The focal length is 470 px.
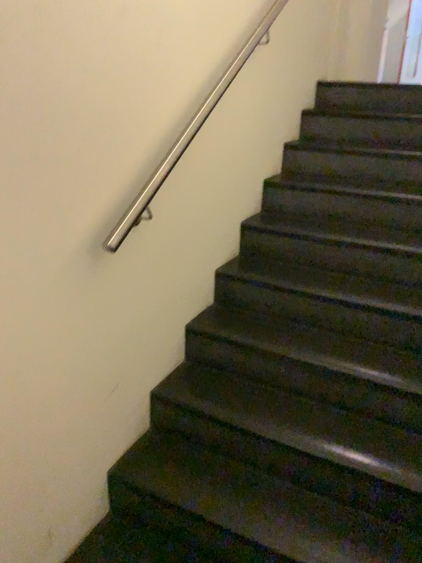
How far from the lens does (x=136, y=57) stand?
4.30 ft

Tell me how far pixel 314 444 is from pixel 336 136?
1.75m

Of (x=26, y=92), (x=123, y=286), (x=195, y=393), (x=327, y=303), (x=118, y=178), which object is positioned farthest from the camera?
(x=327, y=303)

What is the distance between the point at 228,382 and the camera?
1.86 m

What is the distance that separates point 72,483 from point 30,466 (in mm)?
248

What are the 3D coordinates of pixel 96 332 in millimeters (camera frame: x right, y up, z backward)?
(-345, -172, -1419)

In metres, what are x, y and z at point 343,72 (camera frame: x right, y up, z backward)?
(0.88, 1.34, -3.10)

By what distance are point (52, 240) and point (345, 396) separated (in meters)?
1.19

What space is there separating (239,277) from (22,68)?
1.32 meters

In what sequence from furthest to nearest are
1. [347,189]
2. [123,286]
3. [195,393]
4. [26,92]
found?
[347,189] > [195,393] > [123,286] > [26,92]

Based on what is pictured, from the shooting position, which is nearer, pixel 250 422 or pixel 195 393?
pixel 250 422

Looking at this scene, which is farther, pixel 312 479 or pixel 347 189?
pixel 347 189

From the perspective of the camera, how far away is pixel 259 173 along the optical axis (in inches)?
92.8

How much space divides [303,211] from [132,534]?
159cm

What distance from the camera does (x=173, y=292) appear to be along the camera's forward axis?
181 cm

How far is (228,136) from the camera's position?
1.95 meters

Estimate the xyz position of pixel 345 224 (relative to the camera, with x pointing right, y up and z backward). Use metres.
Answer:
(0.63, 0.24, -2.19)

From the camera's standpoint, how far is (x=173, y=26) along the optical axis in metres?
1.44

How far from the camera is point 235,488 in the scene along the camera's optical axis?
5.11 ft

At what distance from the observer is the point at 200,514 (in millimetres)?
1543

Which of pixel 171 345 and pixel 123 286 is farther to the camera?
pixel 171 345

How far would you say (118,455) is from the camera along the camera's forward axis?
66.9 inches

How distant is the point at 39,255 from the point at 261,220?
1409 millimetres
